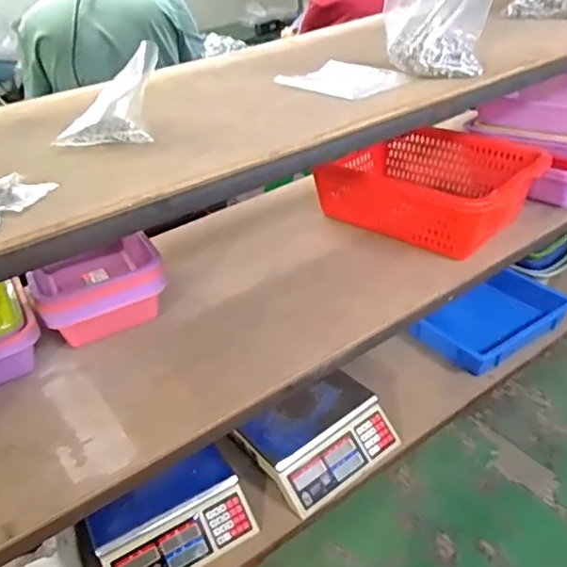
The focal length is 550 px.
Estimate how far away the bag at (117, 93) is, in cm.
78.7
